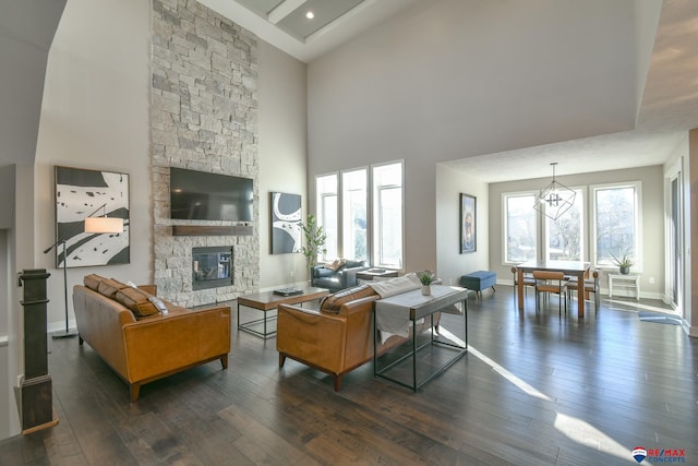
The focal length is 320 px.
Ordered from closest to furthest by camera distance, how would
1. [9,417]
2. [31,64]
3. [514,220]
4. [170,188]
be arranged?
[31,64] < [9,417] < [170,188] < [514,220]

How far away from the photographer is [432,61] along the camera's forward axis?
20.3 feet

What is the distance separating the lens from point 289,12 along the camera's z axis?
6531 mm

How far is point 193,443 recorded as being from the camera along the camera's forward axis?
2.12 meters

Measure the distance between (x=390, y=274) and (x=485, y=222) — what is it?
354 cm

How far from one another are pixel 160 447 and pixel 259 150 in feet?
20.2

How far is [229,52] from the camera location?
6.68 meters

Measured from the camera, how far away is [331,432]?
2.22 meters

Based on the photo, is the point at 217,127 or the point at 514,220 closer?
the point at 217,127

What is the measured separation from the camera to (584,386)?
2830mm

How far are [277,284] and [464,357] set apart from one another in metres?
5.05

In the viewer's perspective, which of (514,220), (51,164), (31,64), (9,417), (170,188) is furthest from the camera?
(514,220)

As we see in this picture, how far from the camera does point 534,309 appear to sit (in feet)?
18.1

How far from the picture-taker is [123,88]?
5305 millimetres

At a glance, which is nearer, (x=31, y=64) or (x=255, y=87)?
(x=31, y=64)

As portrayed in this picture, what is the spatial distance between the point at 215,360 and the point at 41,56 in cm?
287

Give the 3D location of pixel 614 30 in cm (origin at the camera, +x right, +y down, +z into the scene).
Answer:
(360, -275, 438)

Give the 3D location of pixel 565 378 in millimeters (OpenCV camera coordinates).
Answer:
(2014, 1349, 3002)

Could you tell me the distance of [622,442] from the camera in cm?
210

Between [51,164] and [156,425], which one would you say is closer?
[156,425]

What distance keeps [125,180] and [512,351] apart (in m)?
6.12

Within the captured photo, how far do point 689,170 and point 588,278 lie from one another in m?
2.36

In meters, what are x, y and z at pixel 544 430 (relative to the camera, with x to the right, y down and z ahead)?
(1.35, 1.36, 2.22)
